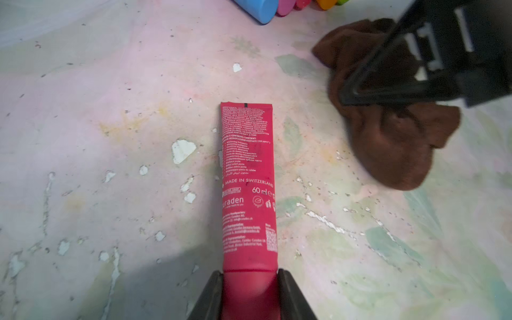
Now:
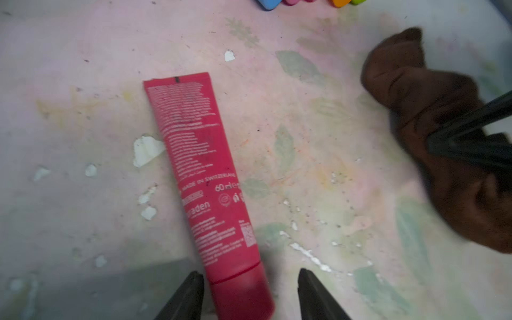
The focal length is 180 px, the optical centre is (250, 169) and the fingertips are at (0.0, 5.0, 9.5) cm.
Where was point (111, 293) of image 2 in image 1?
[171, 259]
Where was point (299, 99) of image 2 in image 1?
[299, 94]
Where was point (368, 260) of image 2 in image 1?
[378, 222]
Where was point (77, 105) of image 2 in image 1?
[127, 123]
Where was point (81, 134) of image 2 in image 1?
[133, 144]
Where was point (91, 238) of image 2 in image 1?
[150, 220]
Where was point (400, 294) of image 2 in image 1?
[411, 248]
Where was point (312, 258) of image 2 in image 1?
[327, 222]
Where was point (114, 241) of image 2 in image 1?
[167, 220]
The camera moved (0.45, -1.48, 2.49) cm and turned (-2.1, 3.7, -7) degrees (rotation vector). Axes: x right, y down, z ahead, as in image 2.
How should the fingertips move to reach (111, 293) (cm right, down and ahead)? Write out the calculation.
Same point in image 1: (171, 259)
Lens distortion: small
Corrected for the turn = (171, 259) rotated by (2.1, -3.7, 7) degrees = (148, 243)
Disparity in y = 243 - 293 = -50 px
Pixels from centre = 243 - 169 = 74 px
Depth = (focal length × move down - pixels from centre × move ahead) / disparity = (180 × (-1.48) - 74 × 2.49) / (-50) = (-266.4 - 184.26) / (-50) = -450.66 / (-50) = 9.0 cm
Right of the camera ≈ -7.0 cm
Down from the camera ≈ 5.8 cm
Offset = (right, down, depth) - fingertips = (-7.0, 5.8, 9.0) - (0.0, 5.0, 9.5) = (-7.0, 0.8, -0.5) cm
Between the fingers? no
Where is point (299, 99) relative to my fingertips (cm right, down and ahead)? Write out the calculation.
Same point in image 1: (299, 94)
Lens distortion: small
Corrected for the turn = (299, 94) rotated by (2.1, -3.7, 7) degrees = (296, 93)
Disparity in y = 93 - 99 = -6 px, too small to triangulate
Depth ≈ 15.2 cm
Right of the camera ≈ 4.1 cm
Down from the camera ≈ -5.6 cm
Offset = (right, down, depth) - fingertips = (4.1, -5.6, 15.2) - (0.0, 5.0, 9.5) = (4.1, -10.6, 5.7) cm
Between the fingers? no
